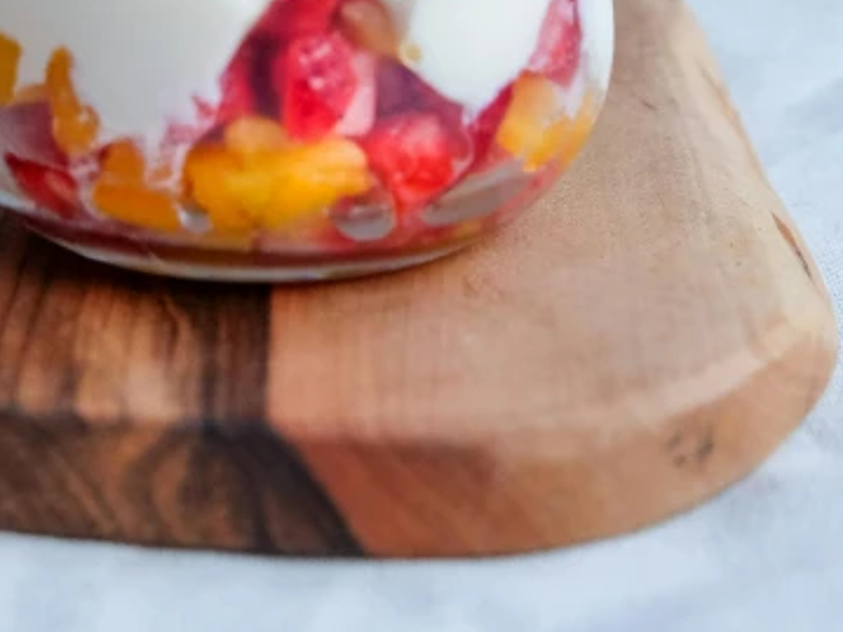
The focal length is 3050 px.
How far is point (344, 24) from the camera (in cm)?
38.0
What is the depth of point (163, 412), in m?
0.372
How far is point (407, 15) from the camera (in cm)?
38.1
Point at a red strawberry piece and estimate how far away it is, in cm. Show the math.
Position in the image: (313, 83)
Opposite edges: (304, 137), (322, 31)
Span in pixels = √((322 − 304)² + (137 − 31)²) = 108 px
Actual span ≈ 1.3 cm
Depth = focal length × actual span / span in pixels = 3050 × 1.3 / 108 = 36.7 cm
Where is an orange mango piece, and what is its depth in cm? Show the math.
Position in the image: (273, 177)
Opposite edges: (189, 182), (367, 172)
Span in pixels = √((367 − 189)² + (182 − 172)²) = 178 px
Actual span ≈ 2.2 cm
Depth = focal length × actual span / span in pixels = 3050 × 2.2 / 178 = 37.7 cm
